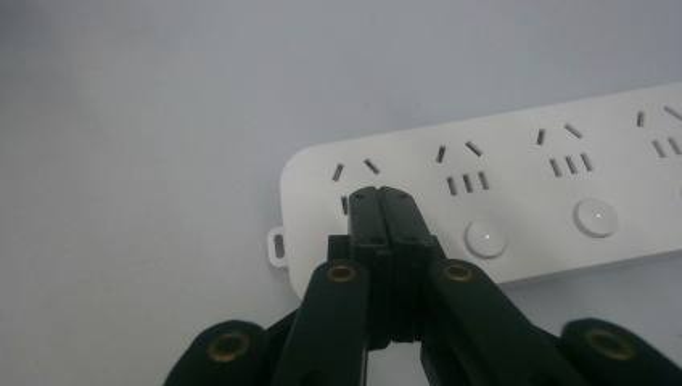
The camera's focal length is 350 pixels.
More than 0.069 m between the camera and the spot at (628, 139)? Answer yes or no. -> yes
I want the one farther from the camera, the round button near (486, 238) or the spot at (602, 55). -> spot at (602, 55)
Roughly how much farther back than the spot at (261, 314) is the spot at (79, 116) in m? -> 0.042
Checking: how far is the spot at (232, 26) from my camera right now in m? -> 0.210
